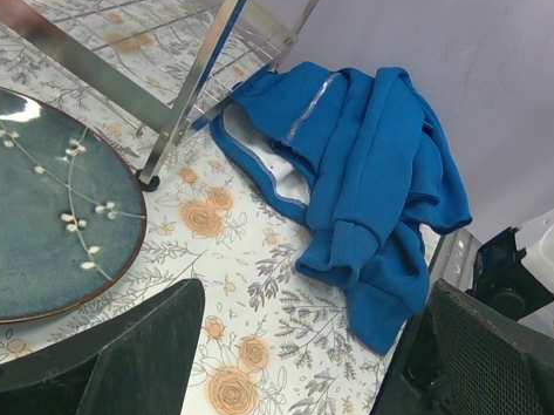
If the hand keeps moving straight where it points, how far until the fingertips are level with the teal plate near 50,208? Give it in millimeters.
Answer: About 150 mm.
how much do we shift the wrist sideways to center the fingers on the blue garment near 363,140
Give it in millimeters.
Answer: 54 mm right.
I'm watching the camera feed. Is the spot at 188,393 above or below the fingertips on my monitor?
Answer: Below.
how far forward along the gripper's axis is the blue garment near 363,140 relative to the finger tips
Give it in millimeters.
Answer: About 367 mm.
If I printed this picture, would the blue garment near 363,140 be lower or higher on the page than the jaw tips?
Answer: Higher.
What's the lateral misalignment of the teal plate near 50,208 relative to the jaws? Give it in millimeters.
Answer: 199 mm left.
